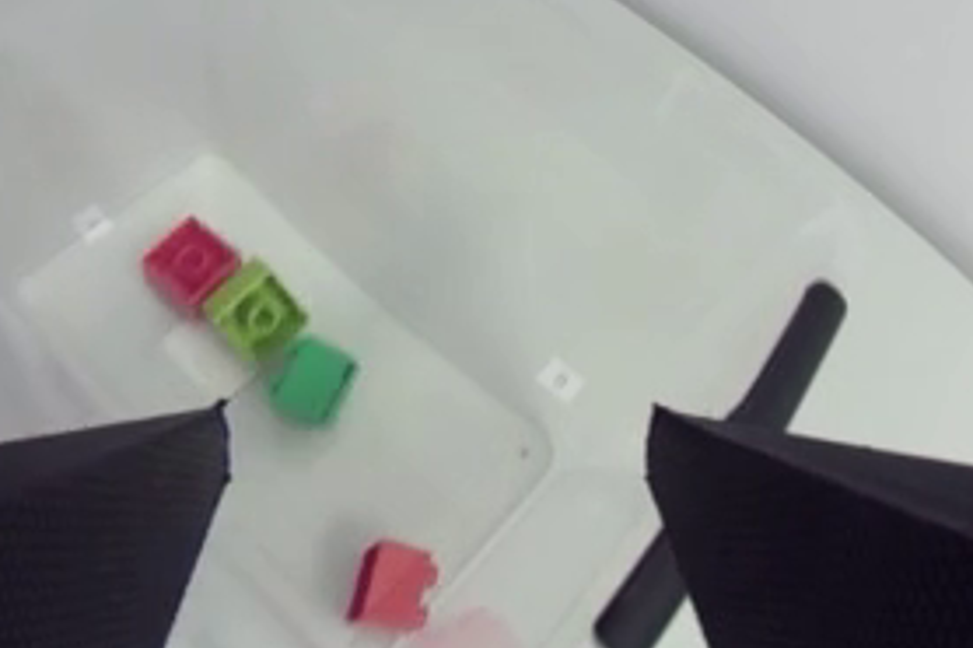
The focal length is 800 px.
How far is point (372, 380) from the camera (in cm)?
33.7
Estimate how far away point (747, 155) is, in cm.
21.4
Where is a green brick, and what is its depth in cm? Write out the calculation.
Position in the image: (257, 316)
Opposite edges: (227, 279), (282, 347)
Apparent size = √((282 − 227)² + (347 − 279)²) = 87 px
Actual size ≈ 3.6 cm
Distance from the camera = focal length × actual size / apparent size = 800 × 3.6 / 87 = 33.1 cm
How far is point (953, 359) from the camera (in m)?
0.41
